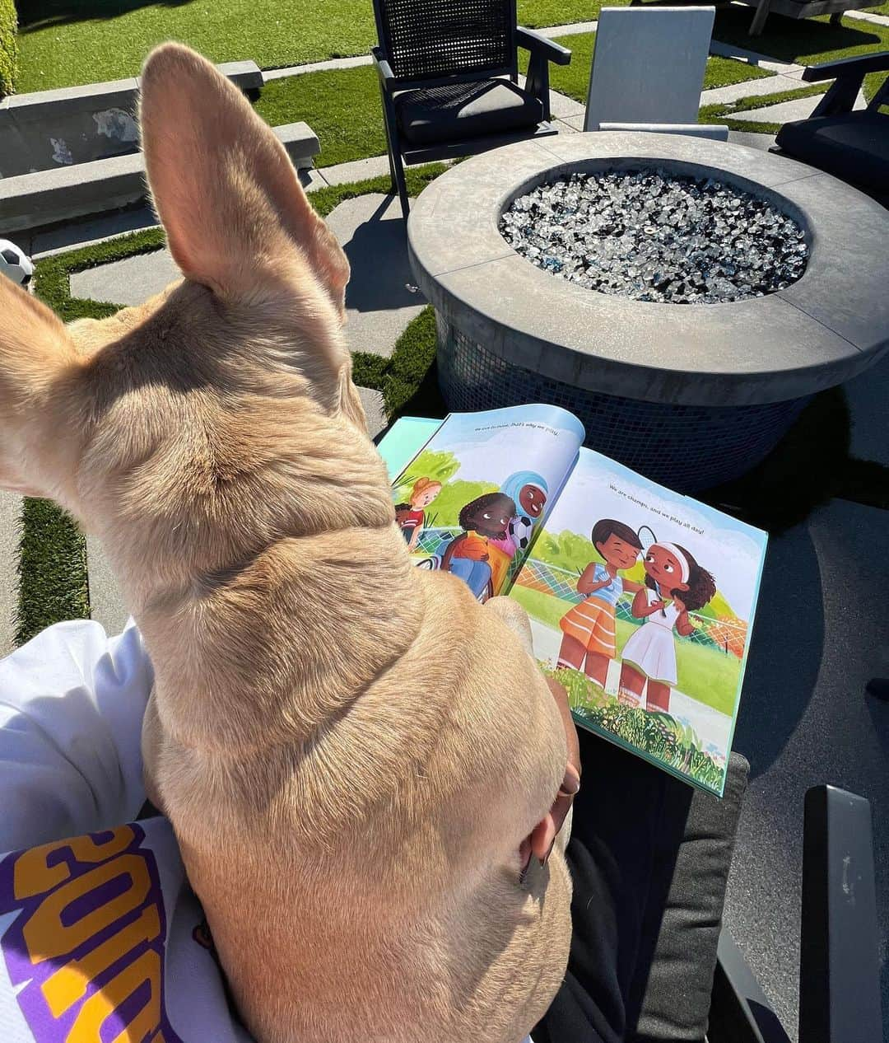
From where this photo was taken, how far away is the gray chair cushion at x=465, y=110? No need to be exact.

8ft

